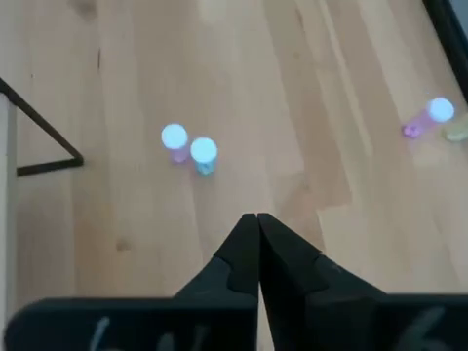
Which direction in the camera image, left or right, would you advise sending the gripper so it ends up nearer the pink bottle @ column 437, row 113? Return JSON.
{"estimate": "right"}
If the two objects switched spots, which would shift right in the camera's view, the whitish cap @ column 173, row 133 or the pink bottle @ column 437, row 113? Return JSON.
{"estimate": "the whitish cap"}
